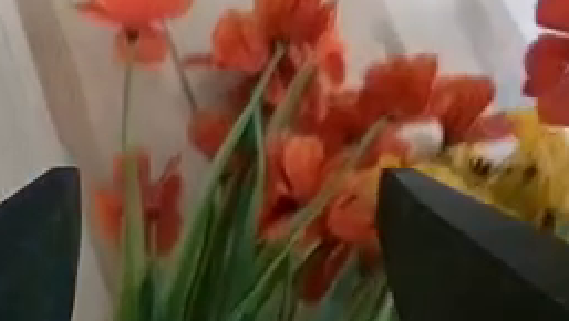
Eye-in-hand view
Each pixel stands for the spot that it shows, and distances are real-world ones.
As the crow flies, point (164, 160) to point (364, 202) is 6.2 cm.
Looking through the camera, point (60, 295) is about 8.9 cm away.
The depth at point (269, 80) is 20.5 cm.
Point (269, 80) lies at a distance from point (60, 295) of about 12.5 cm.
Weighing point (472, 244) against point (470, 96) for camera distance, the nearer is point (472, 244).
